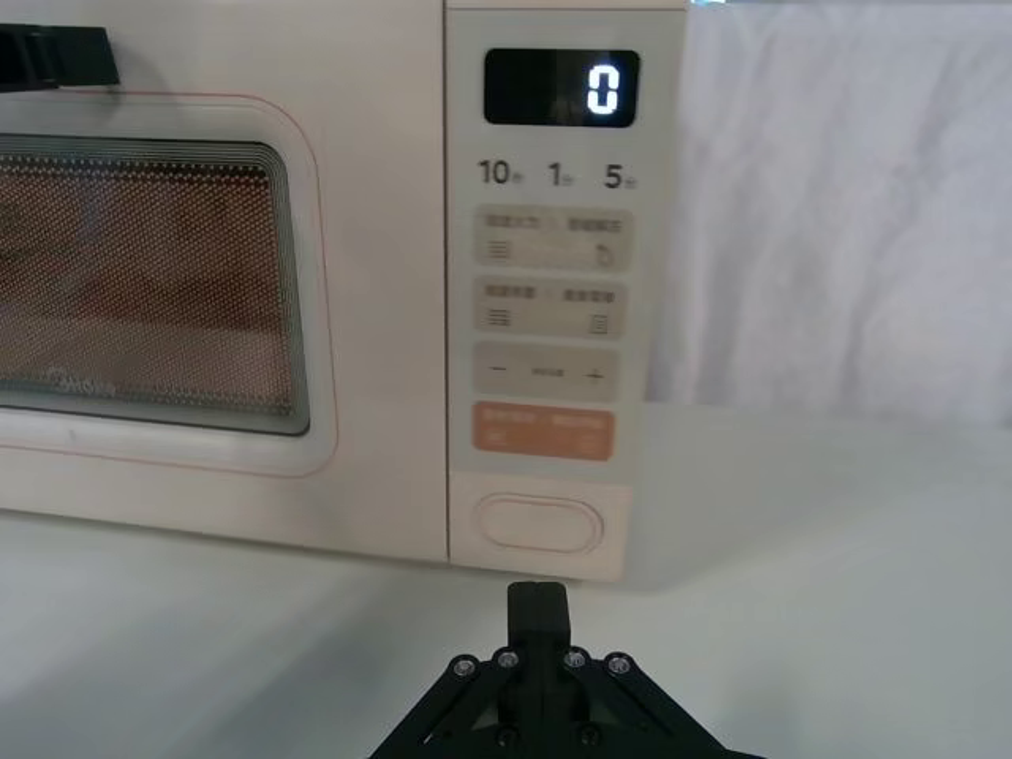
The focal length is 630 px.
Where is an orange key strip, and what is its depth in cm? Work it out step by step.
Position in the image: (541, 432)
Opposite edges: (471, 424), (613, 437)
Size in pixels = sqrt((613 - 471)**2 + (437 - 424)**2) = 143 px
Physical size ~ 5.9 cm
Distance = focal length * physical size / size in pixels = 630 * 5.9 / 143 = 26.0 cm
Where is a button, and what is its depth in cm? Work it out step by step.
Position in the image: (538, 524)
Opposite edges: (480, 518), (603, 529)
Size in pixels = sqrt((603 - 480)**2 + (529 - 518)**2) = 123 px
Physical size ~ 5.5 cm
Distance = focal length * physical size / size in pixels = 630 * 5.5 / 123 = 28.2 cm
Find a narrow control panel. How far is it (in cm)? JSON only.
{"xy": [562, 291], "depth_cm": 23.6}
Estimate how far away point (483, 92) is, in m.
0.21
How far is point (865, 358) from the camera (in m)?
0.55
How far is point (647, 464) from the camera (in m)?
0.41
